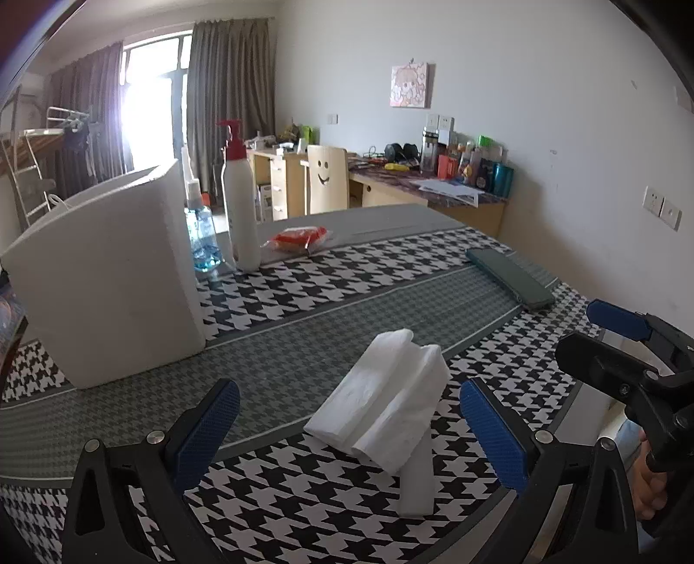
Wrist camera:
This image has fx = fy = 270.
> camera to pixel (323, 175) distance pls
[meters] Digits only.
1.090
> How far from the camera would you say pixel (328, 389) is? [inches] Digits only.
7.8
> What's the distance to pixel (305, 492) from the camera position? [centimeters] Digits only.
13.3
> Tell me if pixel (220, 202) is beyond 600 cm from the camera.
no
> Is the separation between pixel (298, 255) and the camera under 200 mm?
no
